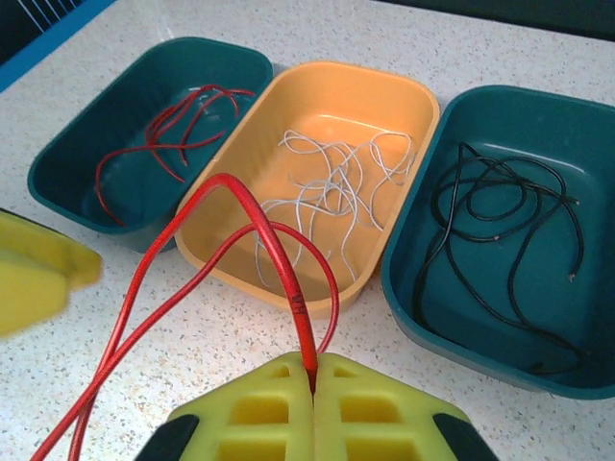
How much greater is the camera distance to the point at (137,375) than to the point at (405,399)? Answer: 23.5 cm.
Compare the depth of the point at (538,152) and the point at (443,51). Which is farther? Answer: The point at (443,51).
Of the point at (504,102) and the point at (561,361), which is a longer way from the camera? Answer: The point at (504,102).
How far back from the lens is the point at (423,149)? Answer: 30.2 cm.
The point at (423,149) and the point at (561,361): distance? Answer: 18.7 cm.
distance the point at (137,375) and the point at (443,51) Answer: 48.4 cm.
